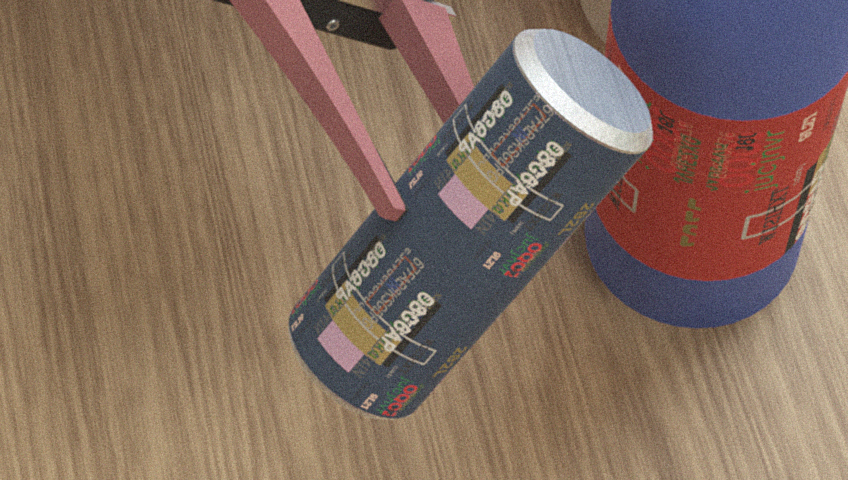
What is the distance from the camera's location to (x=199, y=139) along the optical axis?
96.8 centimetres

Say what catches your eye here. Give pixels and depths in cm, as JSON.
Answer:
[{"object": "can", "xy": [470, 224], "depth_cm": 70.8}]

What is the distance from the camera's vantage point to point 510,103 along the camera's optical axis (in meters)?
0.695

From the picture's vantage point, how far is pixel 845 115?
974 millimetres

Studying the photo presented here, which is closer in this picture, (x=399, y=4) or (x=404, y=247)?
(x=404, y=247)

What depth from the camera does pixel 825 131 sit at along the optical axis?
0.825 m

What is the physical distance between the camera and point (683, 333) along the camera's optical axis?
0.923 m

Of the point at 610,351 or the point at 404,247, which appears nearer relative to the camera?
the point at 404,247

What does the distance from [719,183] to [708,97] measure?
5.4cm

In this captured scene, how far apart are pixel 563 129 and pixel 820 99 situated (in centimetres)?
14.3

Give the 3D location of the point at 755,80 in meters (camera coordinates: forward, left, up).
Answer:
(0.768, -0.110, 0.053)

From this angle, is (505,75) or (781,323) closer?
(505,75)

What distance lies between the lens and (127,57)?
0.989m

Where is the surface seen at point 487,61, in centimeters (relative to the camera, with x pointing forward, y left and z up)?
(98.7, -2.7, 7.6)

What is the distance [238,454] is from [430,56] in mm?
189

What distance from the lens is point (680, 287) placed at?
2.943 ft

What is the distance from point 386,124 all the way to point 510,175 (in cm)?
27.8

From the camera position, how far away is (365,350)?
73.5 cm
